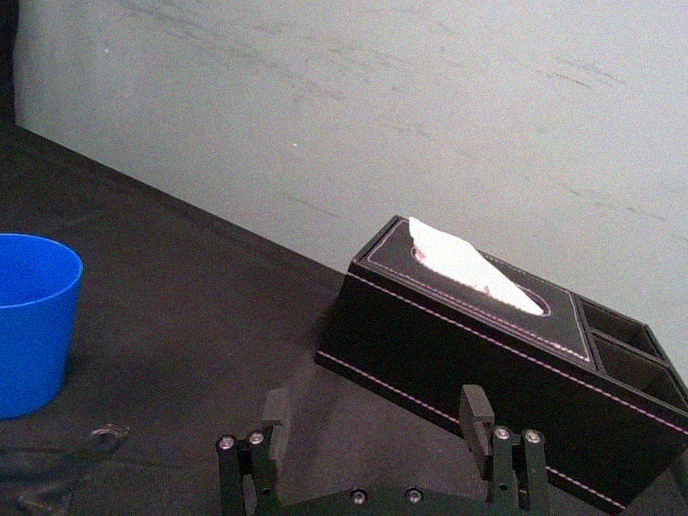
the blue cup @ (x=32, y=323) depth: 7.5 in
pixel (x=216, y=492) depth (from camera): 8.7 in
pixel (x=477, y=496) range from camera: 10.7 in
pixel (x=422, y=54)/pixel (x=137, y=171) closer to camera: pixel (x=422, y=54)
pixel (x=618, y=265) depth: 23.8 in
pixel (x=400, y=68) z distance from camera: 24.0 in
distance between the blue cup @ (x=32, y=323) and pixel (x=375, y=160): 21.5 in
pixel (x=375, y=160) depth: 26.3 in
